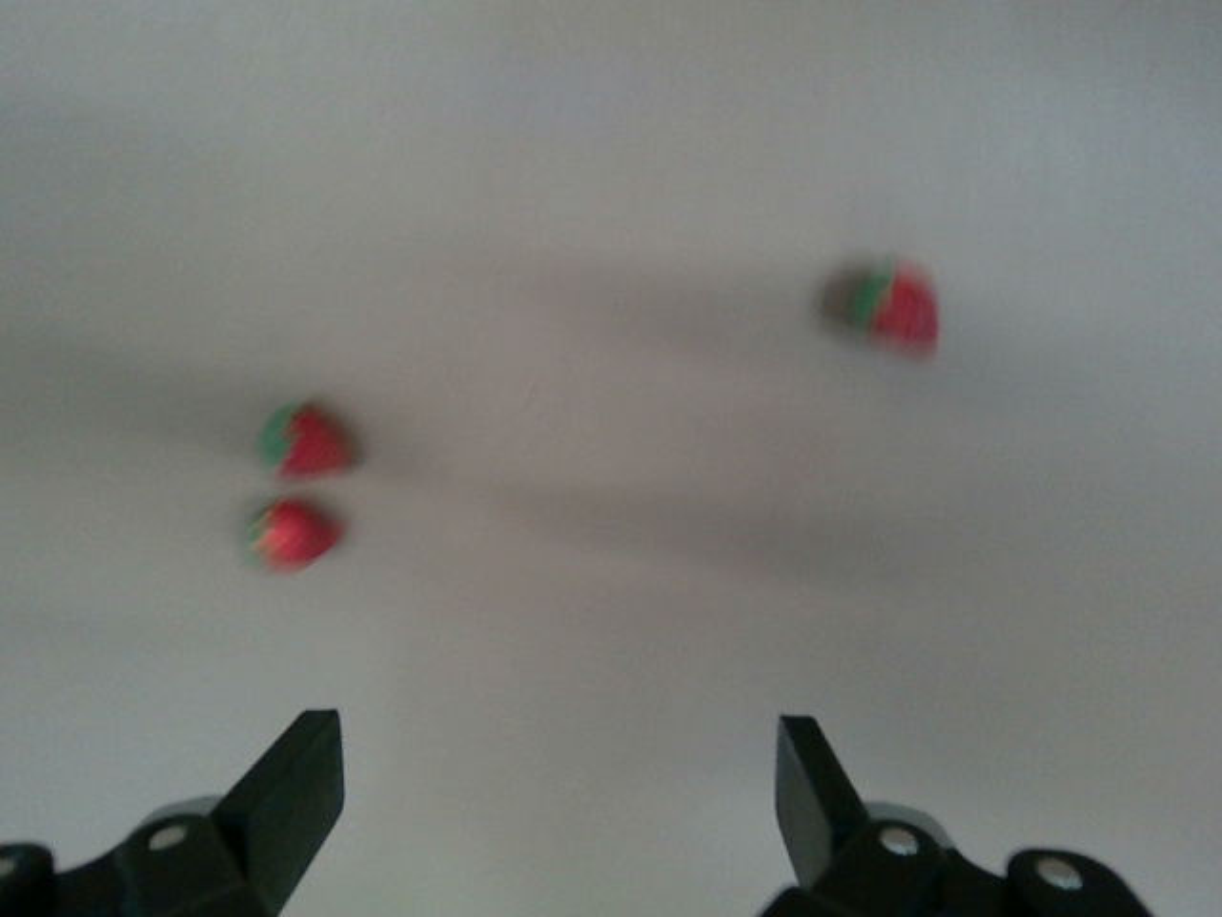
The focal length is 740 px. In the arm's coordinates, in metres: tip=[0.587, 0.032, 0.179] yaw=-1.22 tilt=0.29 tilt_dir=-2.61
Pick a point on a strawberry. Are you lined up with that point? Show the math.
Strawberry: pixel (302, 440)
Where the gripper would land: (565, 438)
Gap right in the picture ≈ -0.109 m
Gap up in the picture ≈ 0.008 m
Picture right, in the arm's axes = (cos(yaw), sin(yaw)) = (cos(-1.22), sin(-1.22)) = (0.344, -0.939)
Picture up, in the arm's axes = (-sin(yaw), cos(yaw)) = (0.939, 0.344)
Move = gap right * picture right + gap up * picture up = -0.109 * (0.344, -0.939) + 0.008 * (0.939, 0.344) = (-0.030, 0.105) m
New position = tip + move = (0.587, 0.032) + (-0.030, 0.105) = (0.557, 0.137) m
Distance to move = sqrt((-0.030)^2 + 0.105^2) = 0.109 m
Lined up (within 0.02 m)? 0.109 >= 0.02, so no
